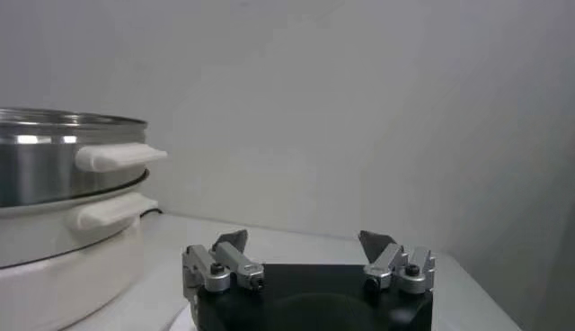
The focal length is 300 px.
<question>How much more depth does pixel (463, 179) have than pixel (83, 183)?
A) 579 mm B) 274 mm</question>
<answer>B) 274 mm</answer>
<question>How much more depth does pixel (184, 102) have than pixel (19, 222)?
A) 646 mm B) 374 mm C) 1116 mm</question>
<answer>B) 374 mm</answer>
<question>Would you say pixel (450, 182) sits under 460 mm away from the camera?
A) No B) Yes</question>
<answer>A) No</answer>
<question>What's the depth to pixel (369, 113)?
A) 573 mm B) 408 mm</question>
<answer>A) 573 mm</answer>
